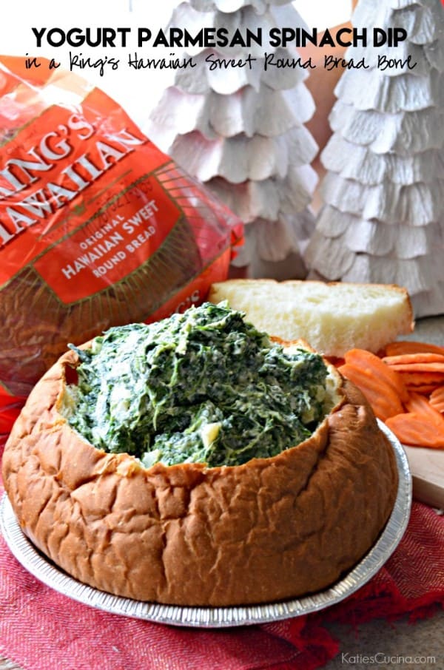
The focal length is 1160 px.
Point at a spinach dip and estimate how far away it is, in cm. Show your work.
Position in the image: (195, 391)
Endpoints: (66, 389), (331, 396)
Span in the image = sqrt((331 - 66)**2 + (396 - 389)**2) = 265 px
Real span ~ 13.3 cm
Distance from the camera = focal length * real span / span in the image = 1160 * 13.3 / 265 = 58.2 cm
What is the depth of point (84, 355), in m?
0.641
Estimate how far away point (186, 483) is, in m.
0.548
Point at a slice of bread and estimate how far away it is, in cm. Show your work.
Position in the image: (322, 311)
Endpoints: (208, 298), (414, 323)
Span in the image = sqrt((414 - 208)**2 + (323 - 298)**2) = 208 px
Real span ~ 14.3 cm
Distance from the camera = focal length * real span / span in the image = 1160 * 14.3 / 208 = 79.8 cm
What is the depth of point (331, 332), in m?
0.790
